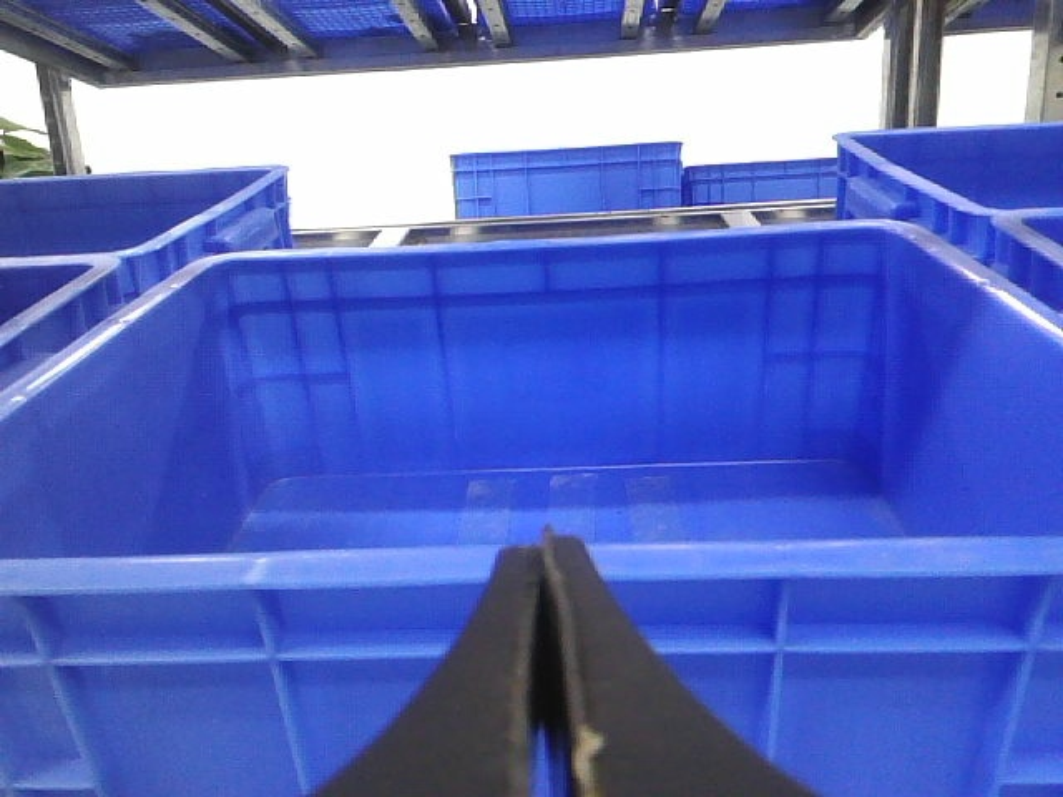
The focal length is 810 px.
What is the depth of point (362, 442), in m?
0.539
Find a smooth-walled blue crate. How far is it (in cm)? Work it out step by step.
Position in the image: (628, 175)
Endpoints: (454, 187), (680, 174)
Span in pixels = √((680 - 454)² + (187 - 174)²) = 226 px
Real span ≈ 39.1 cm
Distance from the camera = focal length · real span / span in pixels = 810 · 39.1 / 226 = 140.1 cm
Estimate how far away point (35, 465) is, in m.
0.327
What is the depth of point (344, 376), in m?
0.521
